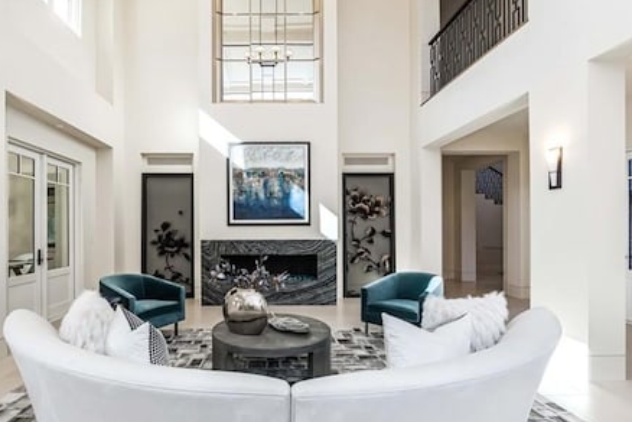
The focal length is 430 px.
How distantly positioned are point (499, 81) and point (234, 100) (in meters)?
4.04

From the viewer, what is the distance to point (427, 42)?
7306mm

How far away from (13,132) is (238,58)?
4.14 metres

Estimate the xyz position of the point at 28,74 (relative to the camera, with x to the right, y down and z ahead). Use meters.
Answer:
(-3.10, -1.47, 4.33)

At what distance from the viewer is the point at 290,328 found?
330 cm

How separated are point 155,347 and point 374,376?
1323 mm

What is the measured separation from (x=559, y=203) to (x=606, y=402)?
1666mm

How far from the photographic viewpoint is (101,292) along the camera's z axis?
4451mm

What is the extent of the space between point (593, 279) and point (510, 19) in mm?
3094

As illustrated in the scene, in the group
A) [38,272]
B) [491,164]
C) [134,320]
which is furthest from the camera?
[491,164]

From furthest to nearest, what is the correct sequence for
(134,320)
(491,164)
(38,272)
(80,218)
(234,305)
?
(491,164) > (80,218) > (38,272) > (234,305) > (134,320)

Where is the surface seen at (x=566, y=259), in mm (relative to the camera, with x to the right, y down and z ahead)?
(2170, 435, 4036)

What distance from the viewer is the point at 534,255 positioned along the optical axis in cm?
450

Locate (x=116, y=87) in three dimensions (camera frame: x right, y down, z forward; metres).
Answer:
(-3.31, -2.03, 6.78)

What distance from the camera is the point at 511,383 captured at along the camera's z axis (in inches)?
69.6

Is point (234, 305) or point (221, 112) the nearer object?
point (234, 305)

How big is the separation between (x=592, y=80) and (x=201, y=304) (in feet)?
18.4

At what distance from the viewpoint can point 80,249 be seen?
6211 mm

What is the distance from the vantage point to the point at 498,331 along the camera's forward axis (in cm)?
241

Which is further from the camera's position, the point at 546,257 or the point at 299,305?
the point at 299,305

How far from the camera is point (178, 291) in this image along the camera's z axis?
4762mm

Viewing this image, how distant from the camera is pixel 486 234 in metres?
14.3

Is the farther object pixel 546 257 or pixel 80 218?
pixel 80 218
